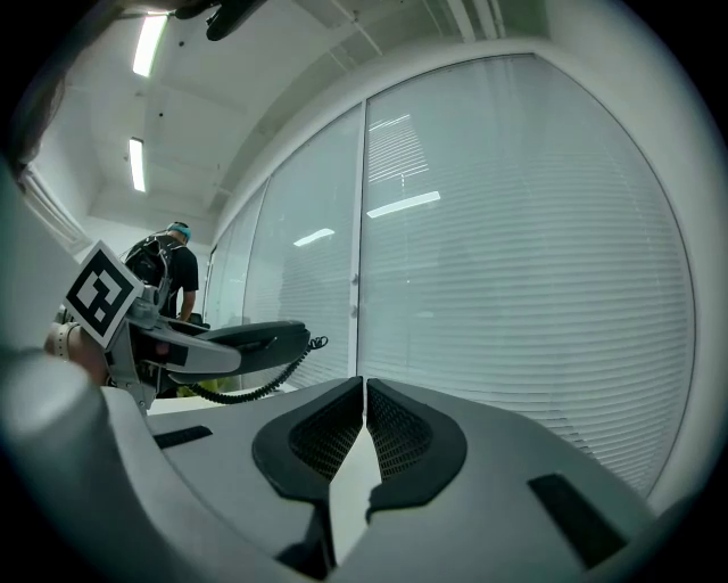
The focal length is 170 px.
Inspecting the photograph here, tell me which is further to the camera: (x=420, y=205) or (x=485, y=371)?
(x=420, y=205)

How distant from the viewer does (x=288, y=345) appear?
8.28 inches

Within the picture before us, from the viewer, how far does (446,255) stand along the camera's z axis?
1.358ft

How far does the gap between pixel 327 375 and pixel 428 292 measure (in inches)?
17.60

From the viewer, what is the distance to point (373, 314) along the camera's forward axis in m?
0.508

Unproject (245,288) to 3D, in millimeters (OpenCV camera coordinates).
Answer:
(-918, -16, 1154)

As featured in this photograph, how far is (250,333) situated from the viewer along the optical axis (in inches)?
6.91

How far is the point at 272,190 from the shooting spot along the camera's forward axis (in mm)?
1181

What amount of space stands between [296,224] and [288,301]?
0.404 m

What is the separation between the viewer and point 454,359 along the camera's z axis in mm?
367

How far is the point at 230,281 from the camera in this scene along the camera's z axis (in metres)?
1.445

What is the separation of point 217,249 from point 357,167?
9.781 feet

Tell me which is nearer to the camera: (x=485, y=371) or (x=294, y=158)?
(x=485, y=371)

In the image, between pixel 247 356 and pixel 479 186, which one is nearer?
pixel 247 356

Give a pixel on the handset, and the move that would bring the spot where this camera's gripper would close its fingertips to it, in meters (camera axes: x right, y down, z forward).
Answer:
(245, 338), offset (-0.130, 0.001, 0.062)

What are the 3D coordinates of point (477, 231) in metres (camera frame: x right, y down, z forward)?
(0.280, -0.149, 0.376)

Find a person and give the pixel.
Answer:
[172, 268]

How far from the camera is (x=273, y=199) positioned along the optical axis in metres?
1.122

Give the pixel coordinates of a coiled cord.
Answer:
[267,386]

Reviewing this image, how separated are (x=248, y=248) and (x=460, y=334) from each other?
60.69 inches
